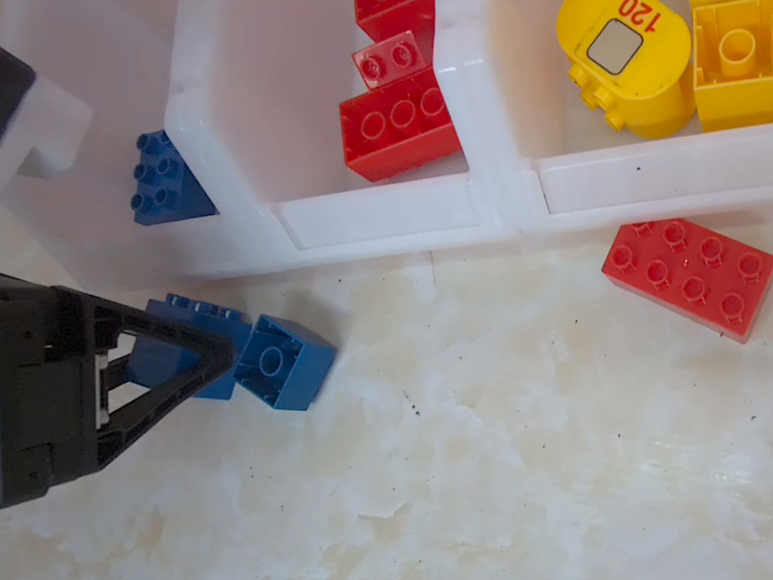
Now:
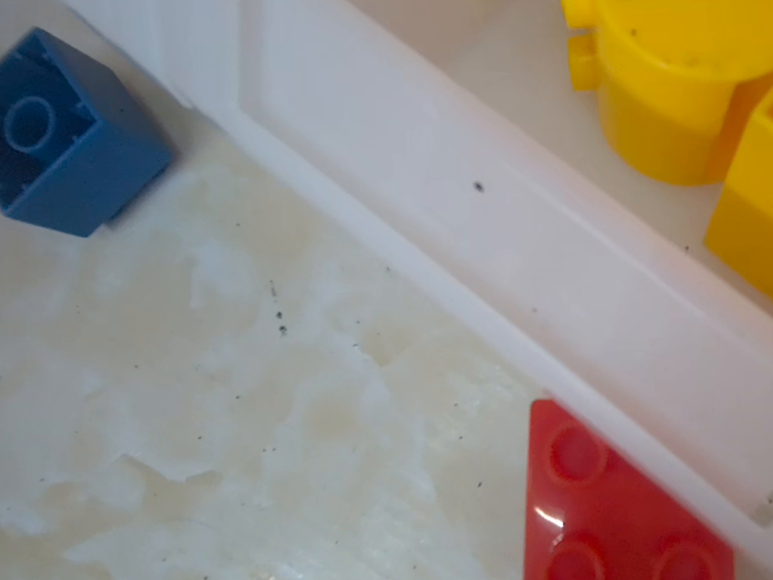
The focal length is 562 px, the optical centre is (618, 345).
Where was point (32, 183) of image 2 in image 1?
[282, 387]
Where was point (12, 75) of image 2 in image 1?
[257, 342]
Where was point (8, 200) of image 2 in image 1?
[274, 400]
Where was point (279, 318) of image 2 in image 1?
[414, 408]
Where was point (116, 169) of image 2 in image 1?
[314, 366]
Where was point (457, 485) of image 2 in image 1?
[533, 452]
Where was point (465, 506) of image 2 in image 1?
[541, 461]
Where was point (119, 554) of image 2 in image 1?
[372, 569]
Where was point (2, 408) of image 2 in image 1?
[288, 520]
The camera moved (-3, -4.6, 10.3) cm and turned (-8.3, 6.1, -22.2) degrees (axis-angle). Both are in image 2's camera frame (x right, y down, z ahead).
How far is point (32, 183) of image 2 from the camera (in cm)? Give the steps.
Match in image 1: (282, 387)
Lens distortion: small, but non-square pixels can throw off triangulation
Estimated depth: about 13.5 cm
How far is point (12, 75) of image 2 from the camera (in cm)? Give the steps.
Match in image 1: (257, 342)
Lens distortion: small, but non-square pixels can throw off triangulation
Estimated depth: about 13.8 cm
